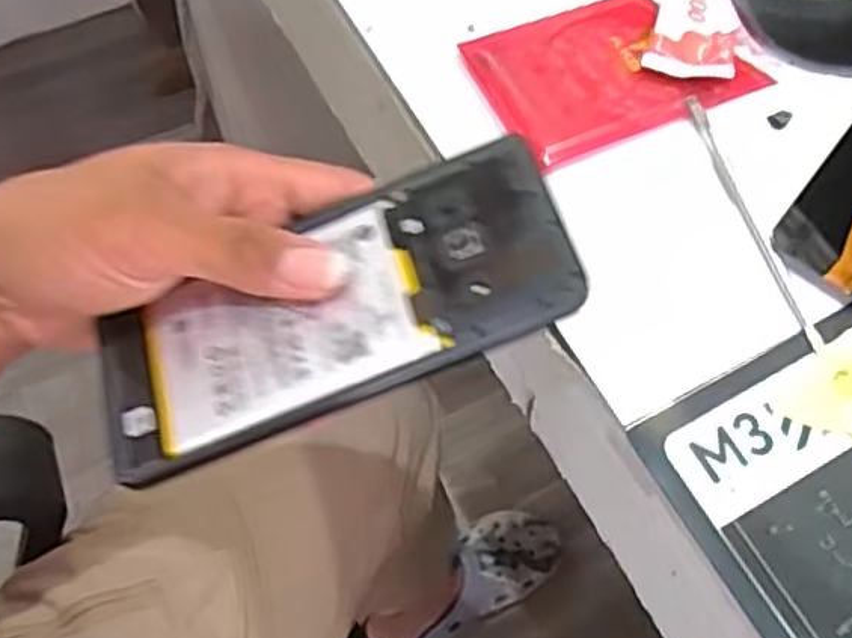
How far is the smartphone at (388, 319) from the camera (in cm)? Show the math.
Edge pixels: (105, 406), (564, 221)
Physical size parallel to the image plane ≈ 16.7 cm
Size in the image = sqrt((564 - 105)^2 + (406 - 221)^2) = 495 px
Focal length ≈ 870 px
Distance = focal length * physical size / size in the image = 870 * 16.7 / 495 = 29.4 cm
